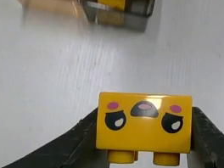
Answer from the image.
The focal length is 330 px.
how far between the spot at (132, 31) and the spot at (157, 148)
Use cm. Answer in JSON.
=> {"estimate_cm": 31.3}
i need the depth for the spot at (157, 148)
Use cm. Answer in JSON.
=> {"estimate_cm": 11.0}
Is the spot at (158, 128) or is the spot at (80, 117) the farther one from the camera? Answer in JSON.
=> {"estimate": "spot at (80, 117)"}
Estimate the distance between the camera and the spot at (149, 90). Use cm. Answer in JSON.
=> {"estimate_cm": 39.7}
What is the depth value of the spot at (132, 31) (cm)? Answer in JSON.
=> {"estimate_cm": 41.1}
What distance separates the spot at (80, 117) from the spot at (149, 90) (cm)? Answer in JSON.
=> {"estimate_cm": 8.5}
